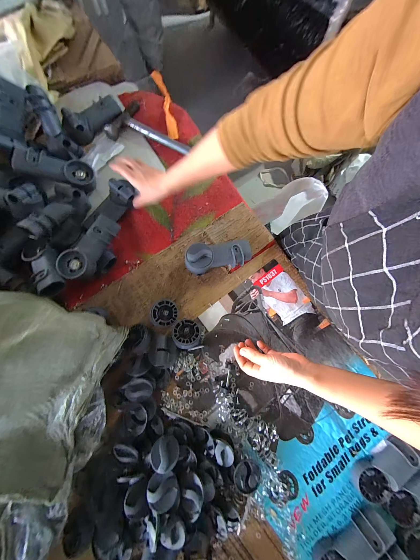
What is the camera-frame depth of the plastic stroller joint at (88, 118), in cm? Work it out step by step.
Edges: (63, 127), (122, 110)
True size across the line of sight: about 17.2 cm
Size in the image = sqrt((122 - 63)^2 + (127 - 110)^2) = 61 px
Focal length: about 190 px
Depth = focal length * true size / size in the image = 190 * 17.2 / 61 = 53.6 cm
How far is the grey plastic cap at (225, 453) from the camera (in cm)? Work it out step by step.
Edges: (223, 441), (223, 467)
True size across the line of sight: about 5.3 cm
Size in the image = 467 - 441 = 26 px
Depth = focal length * true size / size in the image = 190 * 5.3 / 26 = 38.7 cm
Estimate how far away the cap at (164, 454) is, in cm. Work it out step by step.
Edges: (165, 434), (165, 474)
True size across the line of sight: about 7.9 cm
Size in the image = 474 - 434 = 40 px
Depth = focal length * true size / size in the image = 190 * 7.9 / 40 = 37.5 cm
